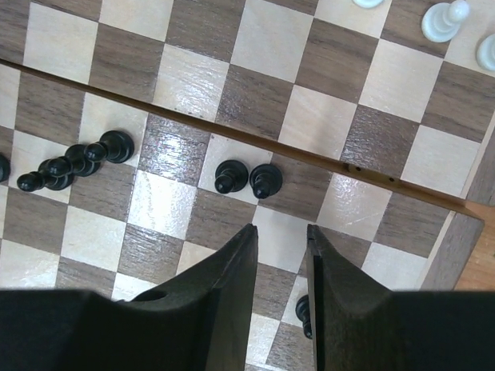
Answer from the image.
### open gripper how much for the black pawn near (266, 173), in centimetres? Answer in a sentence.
The real-world width of the black pawn near (266, 173) is close to 1.5 cm.

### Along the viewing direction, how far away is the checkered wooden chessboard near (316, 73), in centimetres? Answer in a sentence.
Along the camera's viewing axis, the checkered wooden chessboard near (316, 73) is 15.6 cm out.

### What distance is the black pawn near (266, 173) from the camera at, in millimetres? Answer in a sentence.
In camera coordinates, the black pawn near (266, 173) has a depth of 162 mm.

